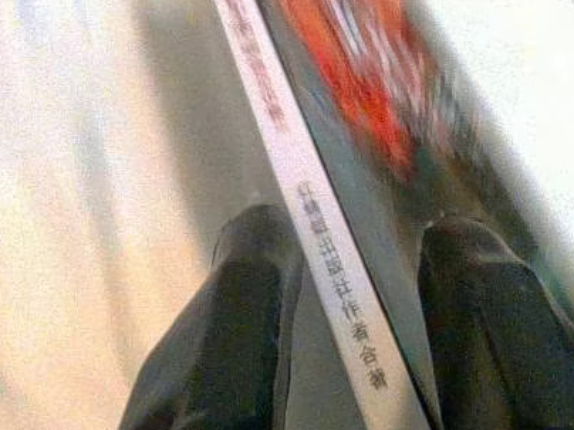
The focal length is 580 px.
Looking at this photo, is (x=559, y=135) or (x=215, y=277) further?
(x=559, y=135)

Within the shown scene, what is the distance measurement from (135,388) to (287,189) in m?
0.040

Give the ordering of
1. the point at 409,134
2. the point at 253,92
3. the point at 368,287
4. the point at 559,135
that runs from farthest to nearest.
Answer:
the point at 559,135, the point at 409,134, the point at 253,92, the point at 368,287

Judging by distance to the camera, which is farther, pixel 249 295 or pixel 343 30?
pixel 343 30

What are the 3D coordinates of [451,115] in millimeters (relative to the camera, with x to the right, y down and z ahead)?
(56, -33, 192)

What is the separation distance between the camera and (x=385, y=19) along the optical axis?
0.611 ft

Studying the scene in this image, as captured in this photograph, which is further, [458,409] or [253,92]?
[253,92]

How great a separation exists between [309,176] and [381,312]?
2.7cm

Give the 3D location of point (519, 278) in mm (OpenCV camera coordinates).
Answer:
(29, 8, 72)

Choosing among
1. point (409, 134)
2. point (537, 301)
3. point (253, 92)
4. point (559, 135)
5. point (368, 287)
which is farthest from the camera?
point (559, 135)

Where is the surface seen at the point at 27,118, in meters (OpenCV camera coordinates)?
(-0.071, -0.026, 0.160)

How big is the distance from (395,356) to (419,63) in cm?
12.7

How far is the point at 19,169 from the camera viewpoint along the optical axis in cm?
15.5

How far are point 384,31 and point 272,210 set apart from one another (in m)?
0.115

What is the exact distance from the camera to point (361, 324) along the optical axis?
0.086m

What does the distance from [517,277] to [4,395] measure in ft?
0.380

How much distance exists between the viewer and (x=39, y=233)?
0.498 ft

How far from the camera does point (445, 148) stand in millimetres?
174

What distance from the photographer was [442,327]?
77mm

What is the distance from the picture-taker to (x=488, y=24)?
267 mm

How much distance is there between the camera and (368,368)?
83 mm

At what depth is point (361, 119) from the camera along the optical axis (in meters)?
0.138

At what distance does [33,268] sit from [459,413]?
116 millimetres
